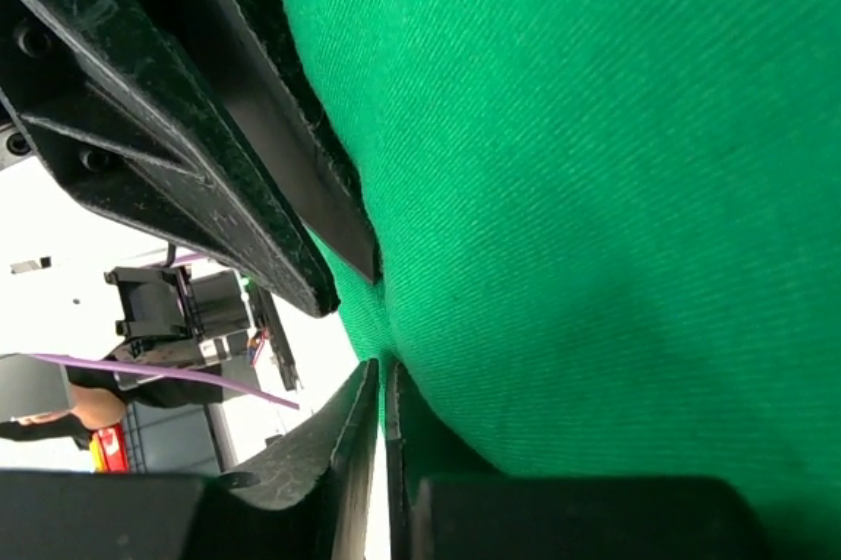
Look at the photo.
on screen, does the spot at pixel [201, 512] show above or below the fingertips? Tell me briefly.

The spot at pixel [201, 512] appears below the fingertips in the image.

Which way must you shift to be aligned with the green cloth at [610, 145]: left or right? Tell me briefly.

The green cloth at [610, 145] lies to the gripper's right.

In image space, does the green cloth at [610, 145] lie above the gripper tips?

Yes.

